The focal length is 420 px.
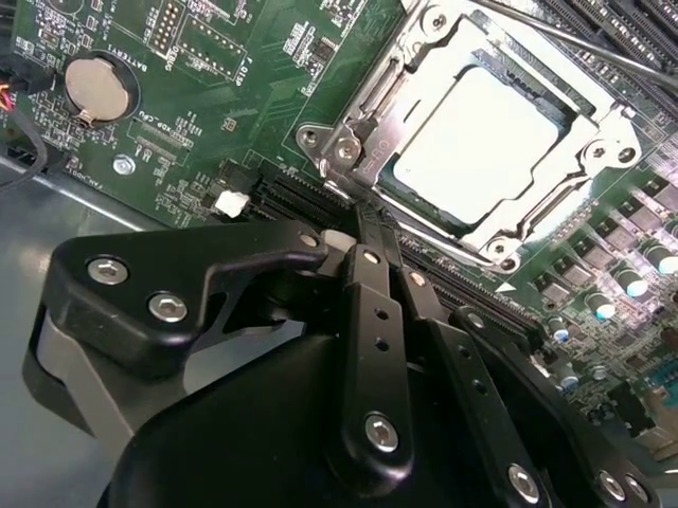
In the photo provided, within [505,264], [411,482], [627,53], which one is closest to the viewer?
[411,482]

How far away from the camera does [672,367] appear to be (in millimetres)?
194

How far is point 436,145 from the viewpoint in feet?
0.448

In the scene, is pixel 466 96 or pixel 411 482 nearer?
pixel 411 482

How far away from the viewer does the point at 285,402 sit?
0.069 m

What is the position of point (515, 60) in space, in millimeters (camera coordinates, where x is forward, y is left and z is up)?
(125, -53, 57)

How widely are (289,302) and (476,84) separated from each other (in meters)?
0.085

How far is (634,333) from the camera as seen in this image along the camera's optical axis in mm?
188

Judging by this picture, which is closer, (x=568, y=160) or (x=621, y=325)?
(x=568, y=160)

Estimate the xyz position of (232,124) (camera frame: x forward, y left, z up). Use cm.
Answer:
(14.4, 3.6, 4.4)

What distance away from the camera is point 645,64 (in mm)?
127

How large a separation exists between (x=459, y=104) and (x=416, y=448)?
10.1cm

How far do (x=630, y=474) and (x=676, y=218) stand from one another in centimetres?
11.5

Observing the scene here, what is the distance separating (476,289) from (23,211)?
0.555 ft

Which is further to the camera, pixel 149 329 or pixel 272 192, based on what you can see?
pixel 272 192

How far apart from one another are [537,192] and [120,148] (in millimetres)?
149

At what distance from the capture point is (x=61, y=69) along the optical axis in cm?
13.6

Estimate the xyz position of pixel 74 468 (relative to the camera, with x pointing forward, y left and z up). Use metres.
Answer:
(0.238, 0.150, -0.124)

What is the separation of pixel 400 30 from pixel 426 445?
0.110 metres

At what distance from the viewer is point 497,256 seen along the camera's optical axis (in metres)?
0.161

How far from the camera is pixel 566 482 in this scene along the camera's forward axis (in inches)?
3.18

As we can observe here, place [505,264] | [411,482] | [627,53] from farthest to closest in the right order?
[505,264] > [627,53] > [411,482]

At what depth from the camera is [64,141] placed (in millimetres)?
150
